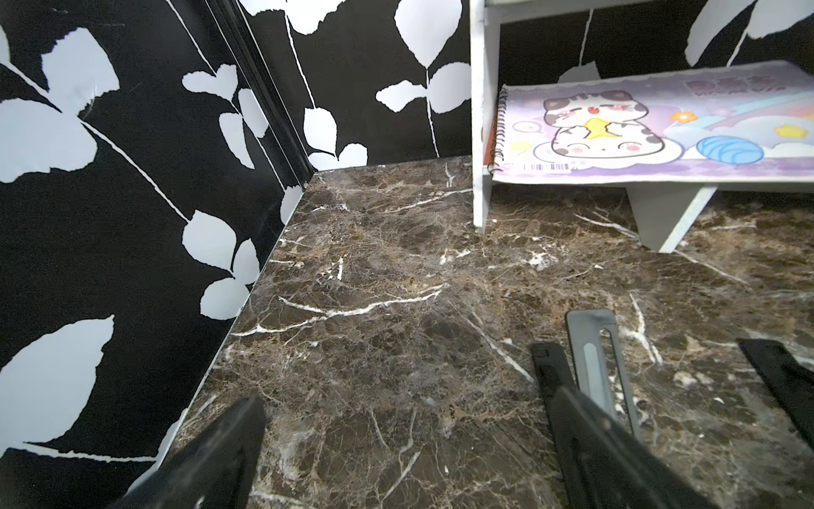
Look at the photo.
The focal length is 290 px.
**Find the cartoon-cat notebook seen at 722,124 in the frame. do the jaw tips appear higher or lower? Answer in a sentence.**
In the frame, the jaw tips appear lower than the cartoon-cat notebook seen at 722,124.

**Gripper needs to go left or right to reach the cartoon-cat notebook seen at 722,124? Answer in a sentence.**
The side of the gripper that the cartoon-cat notebook seen at 722,124 is on is the right.

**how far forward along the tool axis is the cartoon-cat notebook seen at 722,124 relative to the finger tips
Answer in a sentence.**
Counting only the direction the gripper points, the cartoon-cat notebook seen at 722,124 is ahead of the jaw tips by 20.9 cm.

